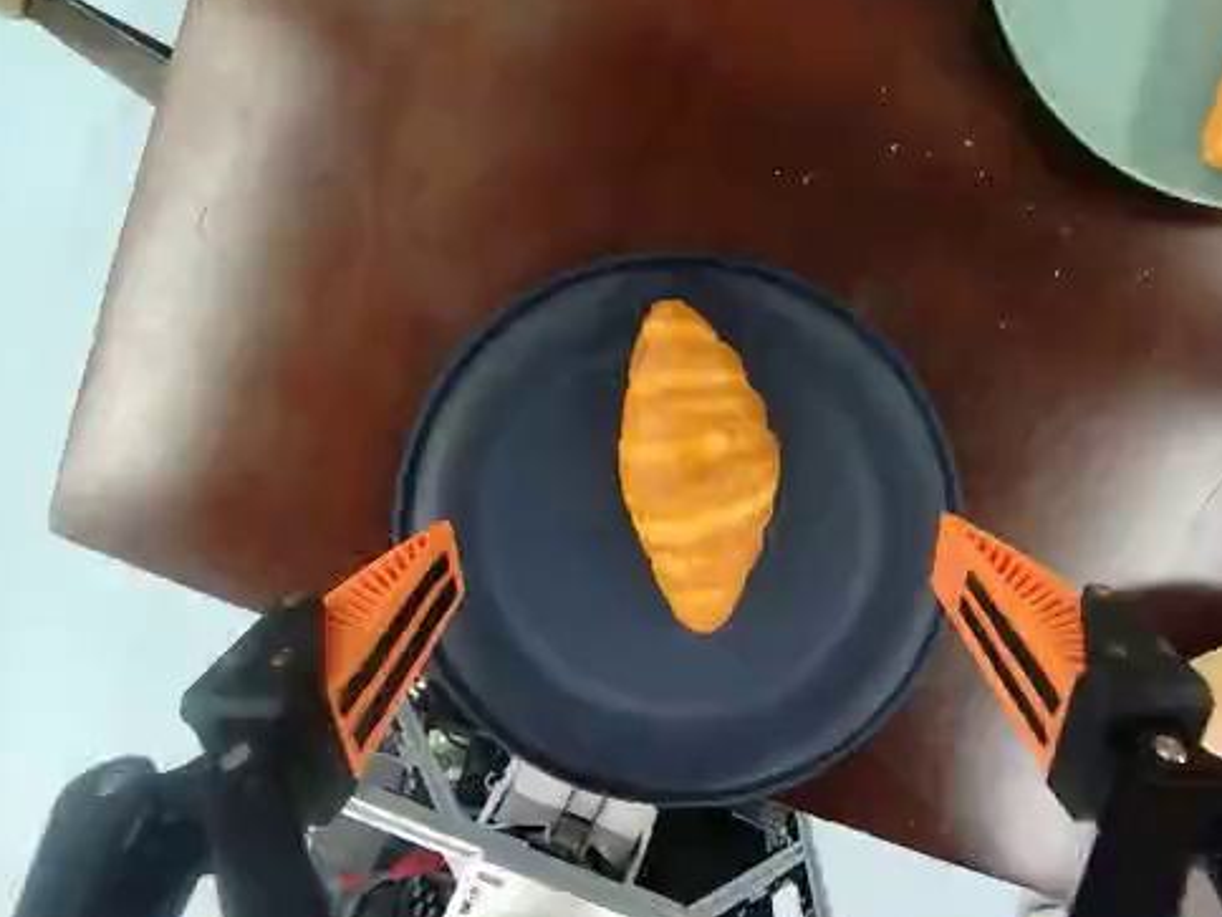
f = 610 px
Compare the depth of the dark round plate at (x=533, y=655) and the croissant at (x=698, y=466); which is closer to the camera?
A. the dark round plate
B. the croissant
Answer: B.
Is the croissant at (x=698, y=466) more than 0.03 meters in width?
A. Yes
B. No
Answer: A.
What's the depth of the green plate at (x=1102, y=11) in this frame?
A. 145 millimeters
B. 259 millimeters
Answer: B.
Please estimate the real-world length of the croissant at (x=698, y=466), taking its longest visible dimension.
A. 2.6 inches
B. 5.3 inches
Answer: B.
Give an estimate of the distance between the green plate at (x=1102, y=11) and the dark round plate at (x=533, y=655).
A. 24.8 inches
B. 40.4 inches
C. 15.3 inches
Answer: C.
